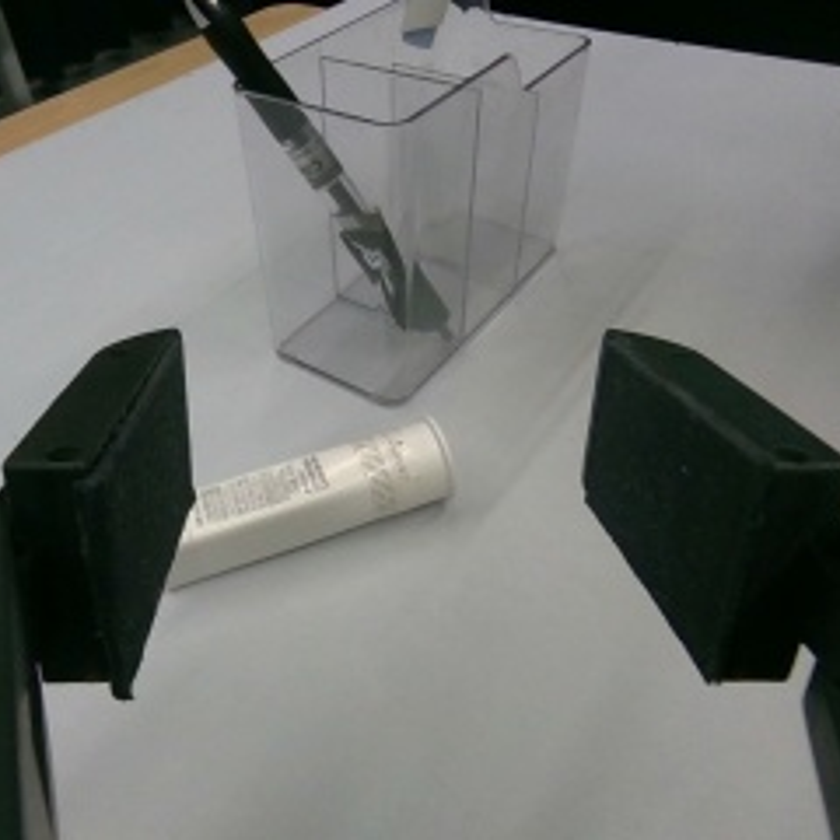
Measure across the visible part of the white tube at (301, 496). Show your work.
Physical size ≈ 2.4 cm
Endpoints: (290, 462), (317, 541)
Size in the image = sqrt((317 - 290)^2 + (541 - 462)^2) = 83 px
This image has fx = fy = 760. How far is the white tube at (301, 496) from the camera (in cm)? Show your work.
Depth = focal length * physical size / size in the image = 760 * 2.4 / 83 = 22.0 cm
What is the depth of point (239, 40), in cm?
21.2
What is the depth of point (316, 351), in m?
0.276
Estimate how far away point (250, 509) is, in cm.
21.2
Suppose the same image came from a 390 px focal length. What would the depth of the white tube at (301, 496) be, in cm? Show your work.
Depth = focal length * physical size / size in the image = 390 * 2.4 / 83 = 11.3 cm
